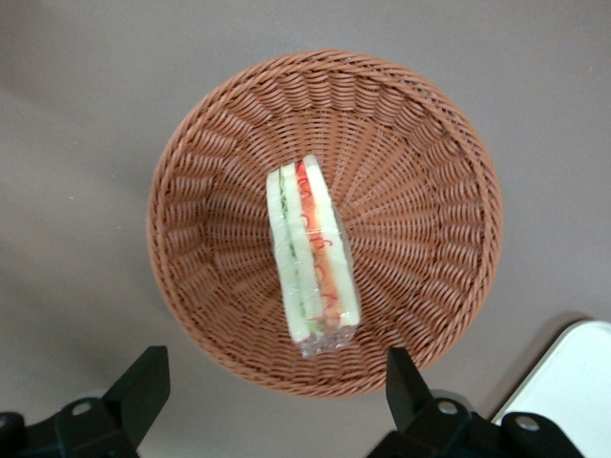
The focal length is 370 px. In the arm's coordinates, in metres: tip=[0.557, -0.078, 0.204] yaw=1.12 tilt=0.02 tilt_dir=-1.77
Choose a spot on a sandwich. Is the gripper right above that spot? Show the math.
Sandwich: pixel (312, 256)
Spot straight below the gripper: (292, 286)
Error right in the picture ≈ 0.013 m
Error up in the picture ≈ 0.019 m
Picture right, in the arm's axes = (cos(yaw), sin(yaw)) = (cos(1.12), sin(1.12)) = (0.436, 0.900)
Picture up, in the arm's axes = (-sin(yaw), cos(yaw)) = (-0.900, 0.436)
Move = error right * picture right + error up * picture up = 0.013 * (0.436, 0.900) + 0.019 * (-0.900, 0.436) = (-0.011, 0.020) m
Goal = tip + move = (0.557, -0.078) + (-0.011, 0.020) = (0.546, -0.058) m
Distance to move = sqrt((-0.011)^2 + 0.020^2) = 0.023 m
Lined up (within 0.02 m)? 0.023 >= 0.02, so no
